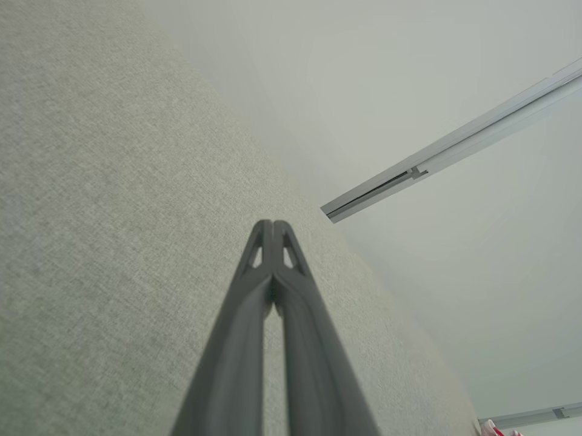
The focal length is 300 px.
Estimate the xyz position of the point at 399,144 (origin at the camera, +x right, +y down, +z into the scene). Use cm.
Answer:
(24.7, -16.9, 67.6)

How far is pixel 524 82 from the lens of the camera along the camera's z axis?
57.1 cm

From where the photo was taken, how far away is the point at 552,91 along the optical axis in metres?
0.58

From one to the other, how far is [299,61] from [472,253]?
654 mm

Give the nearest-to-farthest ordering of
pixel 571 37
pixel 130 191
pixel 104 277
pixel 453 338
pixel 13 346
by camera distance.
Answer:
pixel 13 346, pixel 104 277, pixel 130 191, pixel 571 37, pixel 453 338

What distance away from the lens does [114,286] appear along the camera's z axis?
15.2cm

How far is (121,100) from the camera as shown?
220mm

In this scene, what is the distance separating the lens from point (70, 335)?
0.13 meters

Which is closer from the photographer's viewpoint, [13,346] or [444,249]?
[13,346]

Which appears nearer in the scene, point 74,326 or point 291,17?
point 74,326

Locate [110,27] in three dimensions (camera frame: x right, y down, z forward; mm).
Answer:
(-167, -177, 259)

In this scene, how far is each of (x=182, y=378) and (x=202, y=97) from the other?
0.28 meters

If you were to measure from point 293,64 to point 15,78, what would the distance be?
546mm

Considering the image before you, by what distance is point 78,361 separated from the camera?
0.416 ft

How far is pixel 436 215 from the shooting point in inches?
29.99

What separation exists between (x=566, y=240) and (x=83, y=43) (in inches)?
39.46

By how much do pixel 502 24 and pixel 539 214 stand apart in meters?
0.44

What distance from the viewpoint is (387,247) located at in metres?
0.83

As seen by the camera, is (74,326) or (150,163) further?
(150,163)

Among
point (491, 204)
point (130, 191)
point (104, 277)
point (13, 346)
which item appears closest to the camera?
point (13, 346)

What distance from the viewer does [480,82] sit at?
58.3 cm

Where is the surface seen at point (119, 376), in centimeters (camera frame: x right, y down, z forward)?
(-8.0, 7.4, 13.6)

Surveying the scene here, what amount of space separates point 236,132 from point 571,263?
905mm
